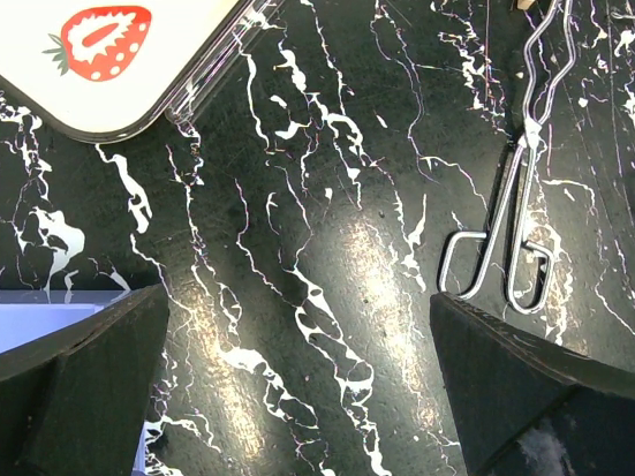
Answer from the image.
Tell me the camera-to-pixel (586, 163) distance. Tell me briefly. It's about 314 mm away.
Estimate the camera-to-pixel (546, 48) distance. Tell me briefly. Estimated at 311 mm.
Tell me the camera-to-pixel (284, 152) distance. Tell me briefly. I'd estimate 294 mm.
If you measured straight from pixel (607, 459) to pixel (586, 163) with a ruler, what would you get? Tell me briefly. Roughly 299 mm in a straight line.
